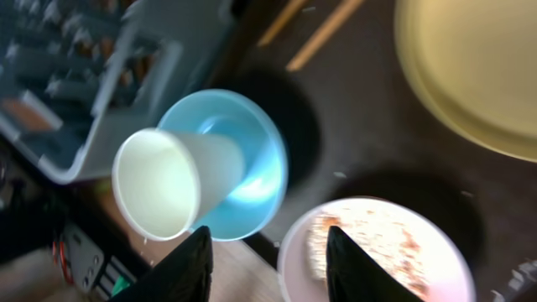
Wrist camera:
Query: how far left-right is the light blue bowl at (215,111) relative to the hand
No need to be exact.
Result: Left by 4 cm
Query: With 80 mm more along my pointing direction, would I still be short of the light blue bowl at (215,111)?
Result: Yep
